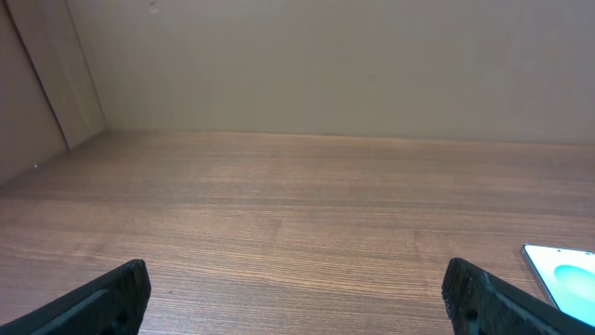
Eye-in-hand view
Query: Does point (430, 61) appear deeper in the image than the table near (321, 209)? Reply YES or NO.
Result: YES.
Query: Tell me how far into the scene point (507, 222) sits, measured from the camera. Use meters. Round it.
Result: 0.38m.
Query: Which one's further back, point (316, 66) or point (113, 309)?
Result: Point (316, 66).
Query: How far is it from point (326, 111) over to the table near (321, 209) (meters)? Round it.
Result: 0.27m.
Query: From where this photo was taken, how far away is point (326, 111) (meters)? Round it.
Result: 0.62m.
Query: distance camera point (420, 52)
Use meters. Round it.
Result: 0.54m.
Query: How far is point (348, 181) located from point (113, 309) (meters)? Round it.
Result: 0.42m.
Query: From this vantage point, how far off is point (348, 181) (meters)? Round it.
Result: 0.48m.
